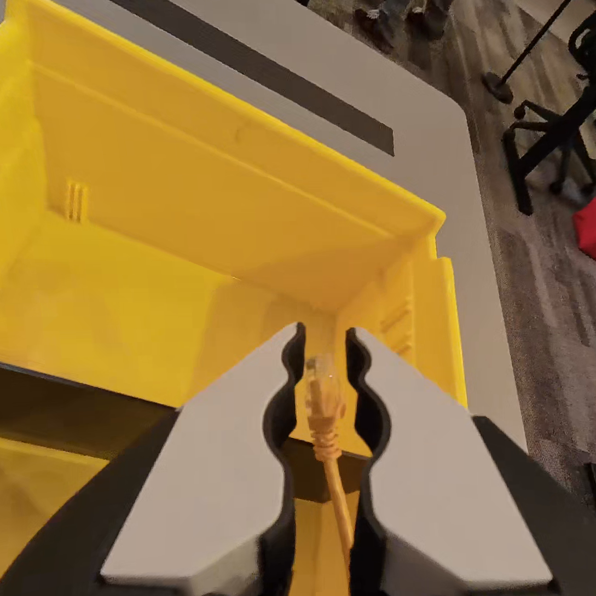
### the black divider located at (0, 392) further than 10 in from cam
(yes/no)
No.

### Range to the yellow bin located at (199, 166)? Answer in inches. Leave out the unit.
9.5

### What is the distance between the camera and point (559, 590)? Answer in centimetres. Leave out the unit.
5.4

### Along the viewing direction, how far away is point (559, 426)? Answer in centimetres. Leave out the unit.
141.4

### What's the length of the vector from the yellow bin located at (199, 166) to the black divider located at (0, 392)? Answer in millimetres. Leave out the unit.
142

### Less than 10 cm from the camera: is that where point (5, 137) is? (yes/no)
No.

